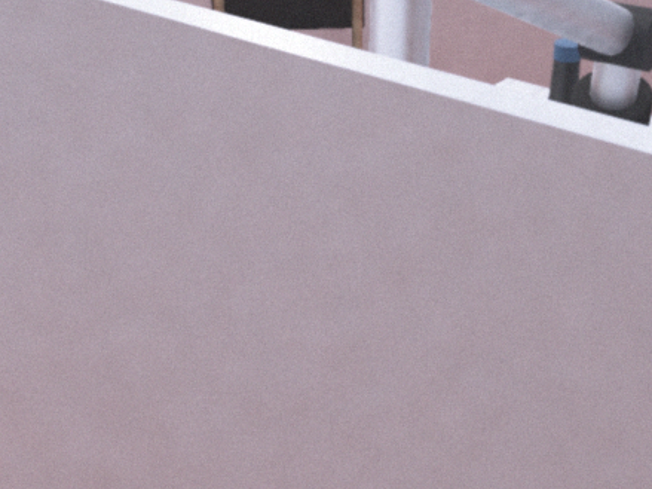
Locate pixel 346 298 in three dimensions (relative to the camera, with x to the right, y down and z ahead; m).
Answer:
(0.009, 0.024, 0.541)

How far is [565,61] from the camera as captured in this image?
1.312 m

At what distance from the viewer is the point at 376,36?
31.03 inches

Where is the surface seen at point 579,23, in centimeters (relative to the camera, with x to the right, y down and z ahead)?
(19.3, -16.9, 93.1)

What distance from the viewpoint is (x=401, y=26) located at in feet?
2.548

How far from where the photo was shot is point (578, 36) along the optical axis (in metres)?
0.951

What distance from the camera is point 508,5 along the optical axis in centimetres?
86.1

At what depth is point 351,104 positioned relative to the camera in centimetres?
49.4

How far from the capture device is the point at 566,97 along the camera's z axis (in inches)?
52.37

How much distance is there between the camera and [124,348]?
2.237 ft

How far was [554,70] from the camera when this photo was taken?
1.325 metres
